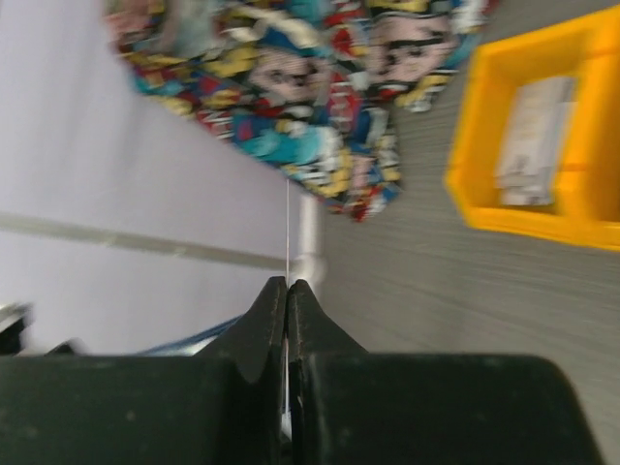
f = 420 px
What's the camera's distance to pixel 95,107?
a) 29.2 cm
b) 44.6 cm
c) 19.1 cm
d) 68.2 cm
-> d)
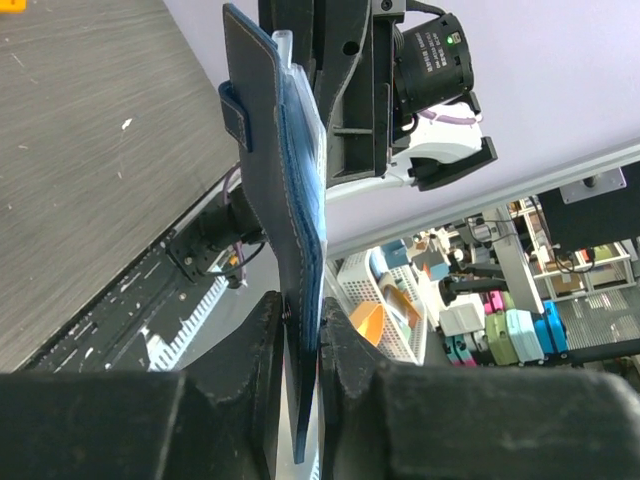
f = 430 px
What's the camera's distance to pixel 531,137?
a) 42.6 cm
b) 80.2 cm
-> b)
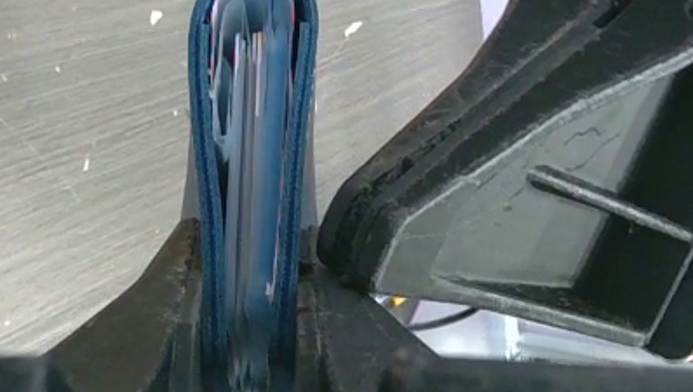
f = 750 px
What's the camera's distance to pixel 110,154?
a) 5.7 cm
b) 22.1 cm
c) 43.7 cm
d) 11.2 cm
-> c)
